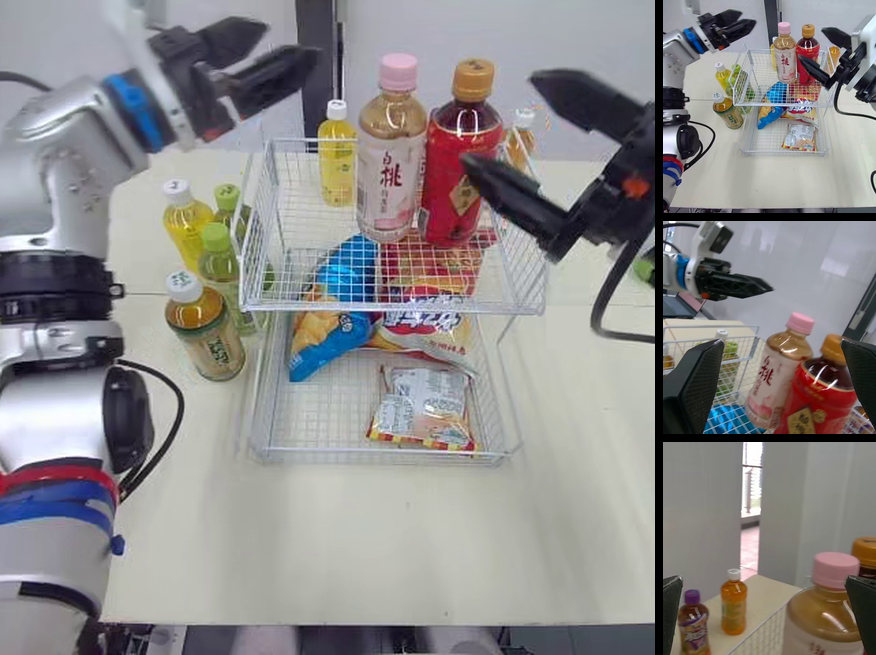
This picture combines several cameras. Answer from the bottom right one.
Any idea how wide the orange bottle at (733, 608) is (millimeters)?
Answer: 57 millimeters
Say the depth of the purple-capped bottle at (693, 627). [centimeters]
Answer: It's roughly 43.2 centimeters from the lens.
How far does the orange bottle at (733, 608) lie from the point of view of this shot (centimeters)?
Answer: Its depth is about 53.3 centimeters.
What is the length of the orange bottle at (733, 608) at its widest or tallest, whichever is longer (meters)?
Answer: About 0.159 meters, I think.
